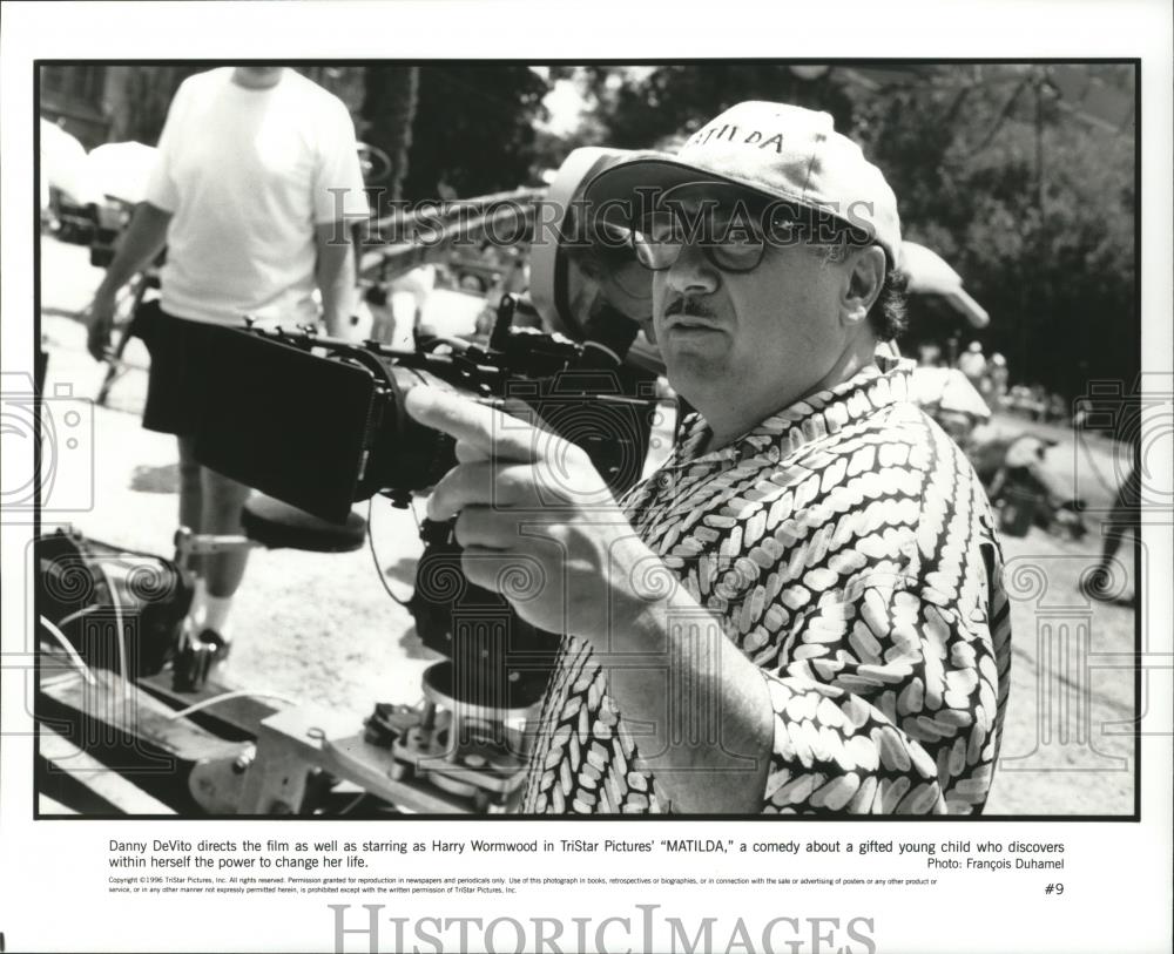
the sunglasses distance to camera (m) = 1.4
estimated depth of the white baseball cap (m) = 1.4
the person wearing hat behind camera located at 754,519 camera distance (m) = 1.3
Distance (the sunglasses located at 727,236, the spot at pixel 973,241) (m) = 0.5
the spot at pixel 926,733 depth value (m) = 1.3
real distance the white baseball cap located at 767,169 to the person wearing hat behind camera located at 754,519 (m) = 0.3
